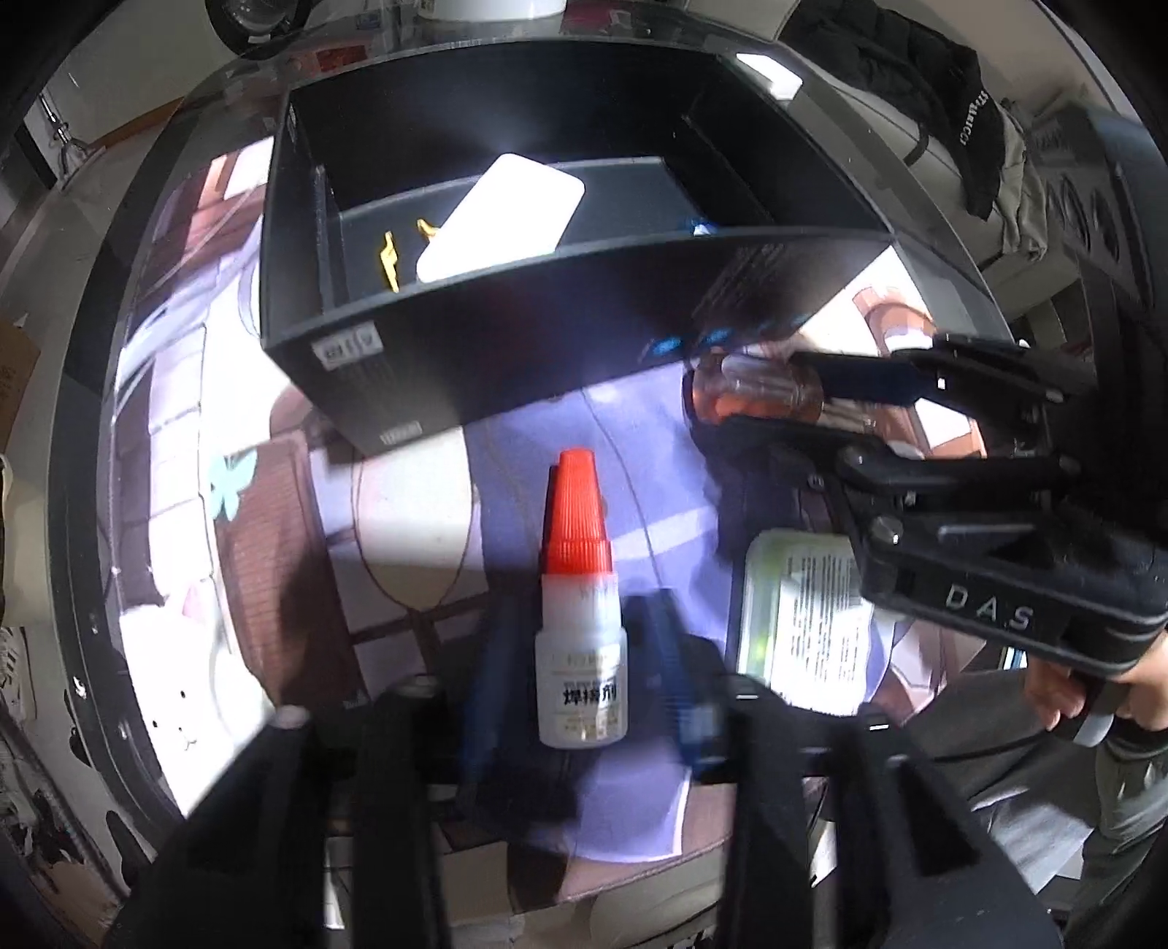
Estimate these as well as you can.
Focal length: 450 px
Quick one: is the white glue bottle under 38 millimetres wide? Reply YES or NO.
YES.

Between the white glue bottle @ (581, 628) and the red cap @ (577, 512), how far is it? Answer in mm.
32 millimetres.

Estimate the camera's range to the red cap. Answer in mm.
125 millimetres.

